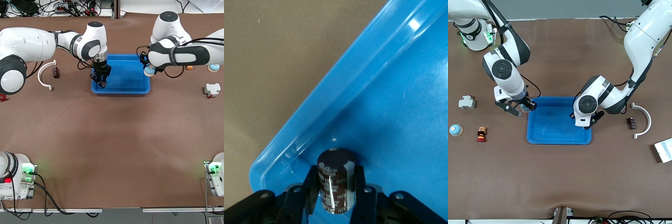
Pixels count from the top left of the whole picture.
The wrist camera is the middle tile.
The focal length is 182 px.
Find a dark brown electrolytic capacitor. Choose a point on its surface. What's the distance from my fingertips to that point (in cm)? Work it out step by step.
Where the fingertips would meet: at (336, 182), depth ≈ 16.4 cm
Dark brown electrolytic capacitor: at (337, 184), depth ≈ 13.5 cm
Forward = object depth - fingertip depth = 13.5 - 16.4 = -2.9 cm
Right of the fingertips ≈ 0.2 cm
Down from the fingertips ≈ -0.9 cm
Distance = sqrt(forward^2 + right^2 + down^2) = sqrt((-2.9)^2 + 0.2^2 + (-0.9)^2) = 3.0 cm
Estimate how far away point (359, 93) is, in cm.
13.2
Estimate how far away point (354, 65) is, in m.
0.10
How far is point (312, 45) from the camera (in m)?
0.13
